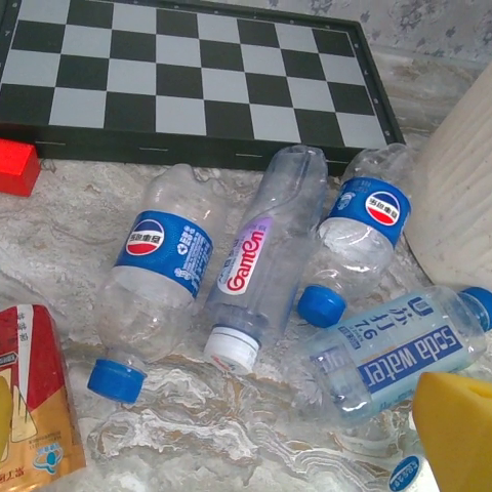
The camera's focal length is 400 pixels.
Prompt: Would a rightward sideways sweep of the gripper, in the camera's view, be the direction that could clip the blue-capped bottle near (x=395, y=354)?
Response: yes

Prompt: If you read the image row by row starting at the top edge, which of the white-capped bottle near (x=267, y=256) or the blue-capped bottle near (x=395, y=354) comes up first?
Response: the white-capped bottle

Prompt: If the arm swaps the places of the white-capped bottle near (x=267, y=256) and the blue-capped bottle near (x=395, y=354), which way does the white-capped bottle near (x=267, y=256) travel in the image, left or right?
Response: right

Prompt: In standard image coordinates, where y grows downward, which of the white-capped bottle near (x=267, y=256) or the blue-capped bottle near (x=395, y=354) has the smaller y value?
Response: the white-capped bottle

